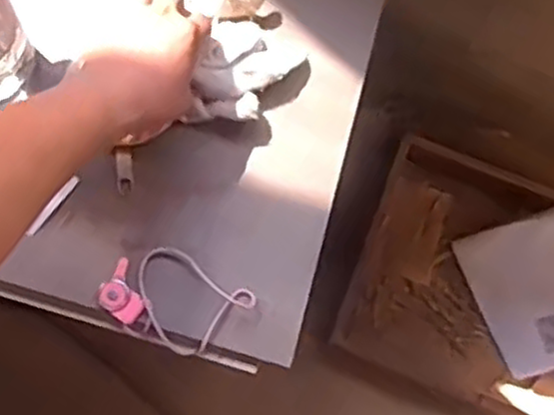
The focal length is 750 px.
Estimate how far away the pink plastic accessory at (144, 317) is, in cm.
60.3
